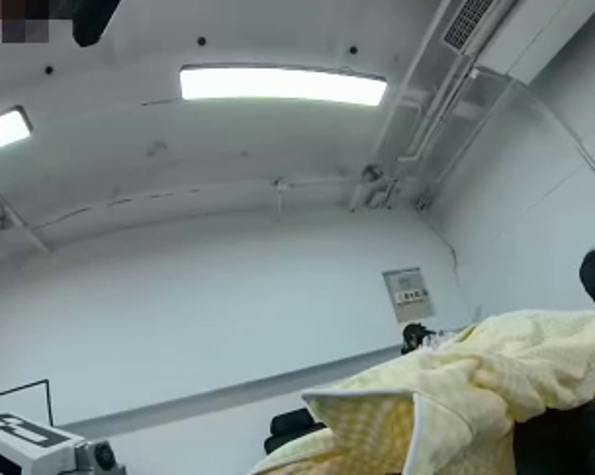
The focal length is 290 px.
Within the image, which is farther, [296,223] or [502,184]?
[296,223]

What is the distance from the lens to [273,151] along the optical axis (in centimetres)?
292.8

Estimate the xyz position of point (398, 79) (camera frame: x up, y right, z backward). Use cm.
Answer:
(134.4, 72.8, -236.0)

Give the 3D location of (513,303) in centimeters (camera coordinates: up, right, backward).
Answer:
(-51.5, 193.0, -215.7)

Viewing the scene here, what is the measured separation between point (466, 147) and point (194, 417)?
3491 millimetres

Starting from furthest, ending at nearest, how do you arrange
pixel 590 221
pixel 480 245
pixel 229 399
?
pixel 480 245 → pixel 229 399 → pixel 590 221

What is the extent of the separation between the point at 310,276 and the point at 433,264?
1350mm

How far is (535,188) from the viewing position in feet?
6.488

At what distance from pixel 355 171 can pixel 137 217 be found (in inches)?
85.84

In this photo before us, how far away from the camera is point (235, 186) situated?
2848 millimetres

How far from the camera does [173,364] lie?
2.390 meters

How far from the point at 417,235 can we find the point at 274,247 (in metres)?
1.555

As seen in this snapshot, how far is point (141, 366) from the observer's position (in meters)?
2.373

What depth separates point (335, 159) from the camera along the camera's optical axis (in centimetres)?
308.4

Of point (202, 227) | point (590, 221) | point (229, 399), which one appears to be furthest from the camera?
point (202, 227)

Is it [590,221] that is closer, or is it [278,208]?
[590,221]

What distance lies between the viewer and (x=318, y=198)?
3277 millimetres

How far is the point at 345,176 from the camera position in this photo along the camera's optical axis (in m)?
2.966

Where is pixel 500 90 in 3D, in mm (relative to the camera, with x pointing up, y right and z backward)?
(1438, 1634, -2241)

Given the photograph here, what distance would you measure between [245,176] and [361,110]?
3.861ft

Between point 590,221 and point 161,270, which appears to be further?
point 161,270

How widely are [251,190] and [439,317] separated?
2239mm

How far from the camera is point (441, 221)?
323.5cm
